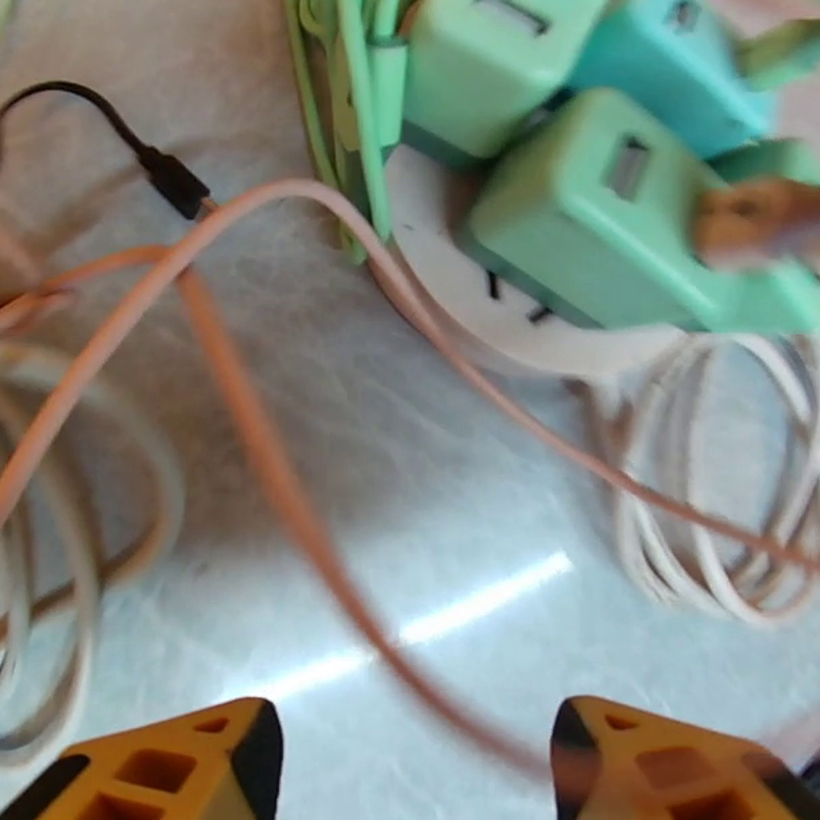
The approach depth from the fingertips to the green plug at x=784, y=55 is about 3.2 centimetres.
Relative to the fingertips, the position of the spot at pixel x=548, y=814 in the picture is lower.
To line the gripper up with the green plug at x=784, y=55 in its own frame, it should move 6.7 centimetres right and 11.5 centimetres up.
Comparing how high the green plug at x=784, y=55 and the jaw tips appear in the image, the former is higher.
